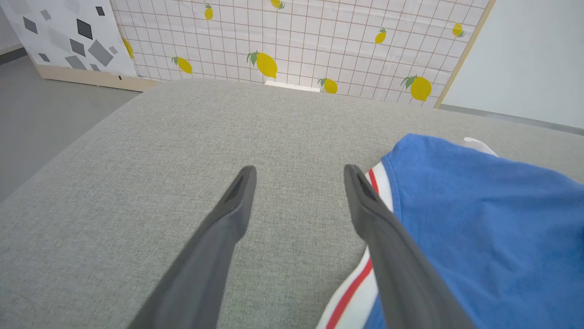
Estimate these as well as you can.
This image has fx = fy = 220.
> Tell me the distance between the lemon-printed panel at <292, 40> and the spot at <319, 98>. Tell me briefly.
Best guess: 20.3 in.
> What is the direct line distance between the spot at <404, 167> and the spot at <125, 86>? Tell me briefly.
47.6 in or so.
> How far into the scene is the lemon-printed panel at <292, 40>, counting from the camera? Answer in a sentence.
It's 30.4 in away.
